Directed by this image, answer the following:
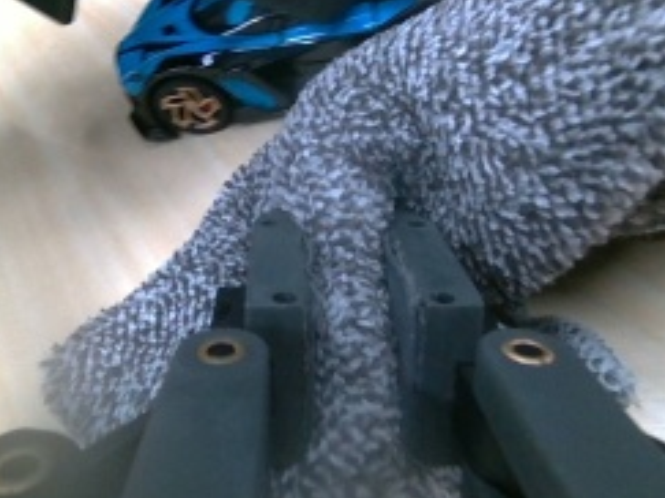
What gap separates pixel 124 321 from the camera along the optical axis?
9.6 centimetres

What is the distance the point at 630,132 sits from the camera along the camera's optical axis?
0.241ft

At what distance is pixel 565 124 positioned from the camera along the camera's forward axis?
7.8cm

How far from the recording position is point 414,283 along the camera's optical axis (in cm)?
7.6

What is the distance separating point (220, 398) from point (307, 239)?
36 mm

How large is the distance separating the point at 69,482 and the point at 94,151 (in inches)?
6.10

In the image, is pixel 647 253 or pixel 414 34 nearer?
pixel 414 34

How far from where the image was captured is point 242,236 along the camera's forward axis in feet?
0.331

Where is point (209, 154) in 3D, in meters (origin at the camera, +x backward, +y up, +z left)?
(-0.171, 0.028, 0.036)

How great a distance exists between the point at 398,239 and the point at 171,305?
0.128 feet

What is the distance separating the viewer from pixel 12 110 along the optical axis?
0.705 feet

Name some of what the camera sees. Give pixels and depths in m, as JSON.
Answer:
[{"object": "grey fuzzy cloth", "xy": [532, 116], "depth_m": 0.080}]

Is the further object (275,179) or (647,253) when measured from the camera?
(647,253)

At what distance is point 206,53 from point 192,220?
0.151ft

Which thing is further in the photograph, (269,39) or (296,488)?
(269,39)

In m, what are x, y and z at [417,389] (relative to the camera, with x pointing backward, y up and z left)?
(-0.075, -0.017, -0.010)

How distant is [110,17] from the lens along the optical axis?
0.753ft

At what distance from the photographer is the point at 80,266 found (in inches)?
6.39
